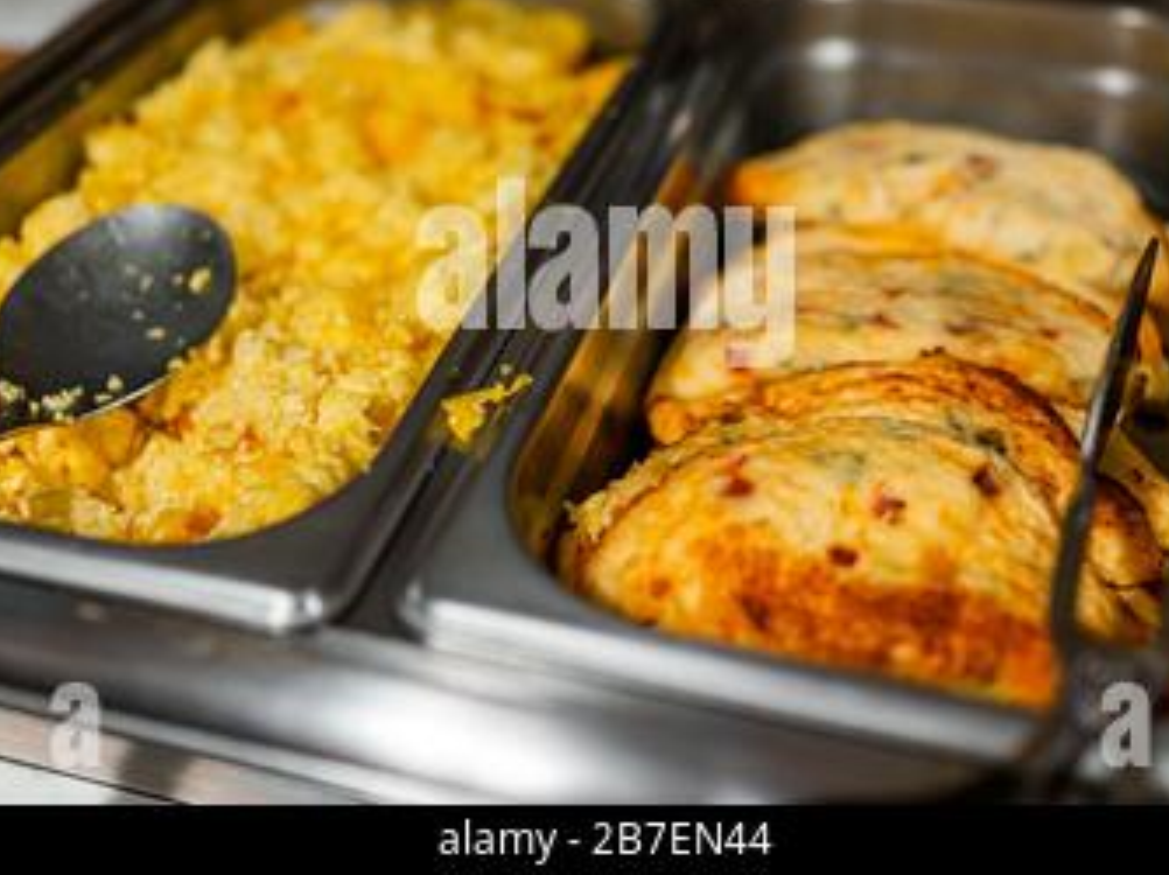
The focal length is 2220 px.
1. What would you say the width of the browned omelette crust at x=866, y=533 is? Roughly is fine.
approx. 4 in
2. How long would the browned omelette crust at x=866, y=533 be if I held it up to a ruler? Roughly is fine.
approx. 7 in
